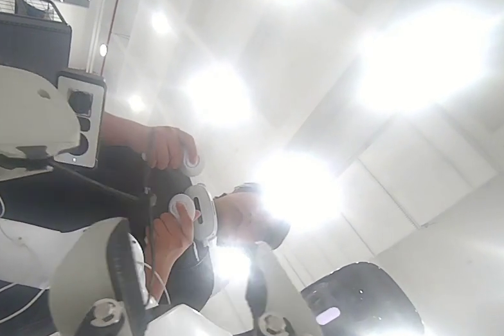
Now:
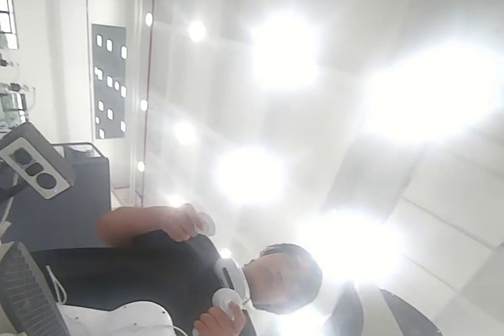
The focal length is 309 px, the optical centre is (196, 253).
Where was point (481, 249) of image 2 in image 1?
[407, 224]
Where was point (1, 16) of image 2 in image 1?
out of view
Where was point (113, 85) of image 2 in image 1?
out of view
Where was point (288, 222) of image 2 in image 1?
[249, 152]
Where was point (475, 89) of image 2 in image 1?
[460, 70]
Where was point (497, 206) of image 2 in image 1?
[435, 190]
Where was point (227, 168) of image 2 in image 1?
[198, 79]
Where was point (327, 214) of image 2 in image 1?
[286, 157]
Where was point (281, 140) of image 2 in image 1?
[263, 65]
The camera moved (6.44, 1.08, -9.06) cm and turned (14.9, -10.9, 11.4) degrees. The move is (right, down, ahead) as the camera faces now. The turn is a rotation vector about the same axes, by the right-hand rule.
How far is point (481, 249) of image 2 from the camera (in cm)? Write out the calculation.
Match in image 1: (407, 224)
Lens distortion: too large to triangulate
Depth by eye ≈ 422.0 cm
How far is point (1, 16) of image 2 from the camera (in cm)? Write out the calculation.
Match in image 1: out of view, so can't triangulate
Depth by eye ≈ 591.2 cm
